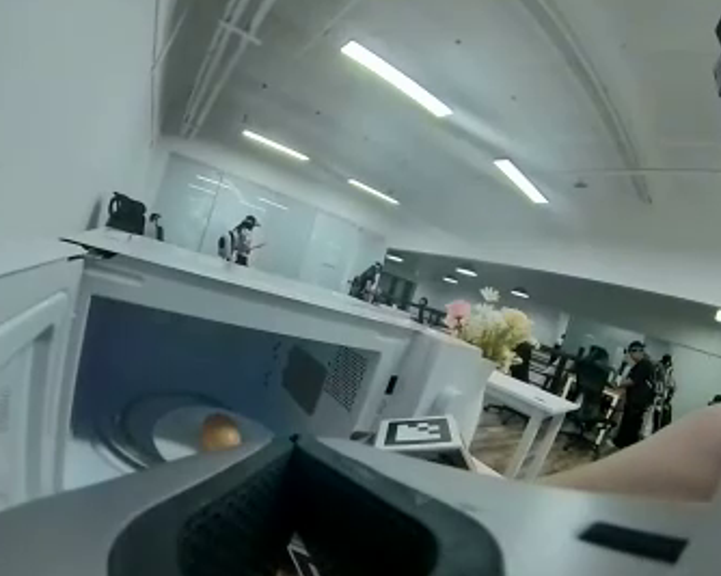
nearer the camera? the point at x=422, y=39 or the point at x=575, y=369
Answer in a sentence.
Answer:
From the camera's viewpoint, the closer of the point at x=422, y=39 and the point at x=575, y=369 is the point at x=422, y=39.
Compute the norm of the vector from the point at x=497, y=255 to the point at x=283, y=59. Answer in feet. Answer in a sentence.
Answer:
A string stretched from the point at x=497, y=255 to the point at x=283, y=59 would measure 15.9 feet.
Check whether the distance from the camera to the point at x=188, y=393 exceeds 0.6 feet.
Answer:
yes
How far is it from the point at x=422, y=39 over to the point at x=264, y=132 in feet? Answer in a sentence.
Answer:
The actual distance between the point at x=422, y=39 and the point at x=264, y=132 is close to 10.7 feet.
camera to the point at x=283, y=59 distance pls
Answer in feet. Answer in a sentence.
Answer:
Relative to the camera, the point at x=283, y=59 sits at a depth of 12.2 feet.
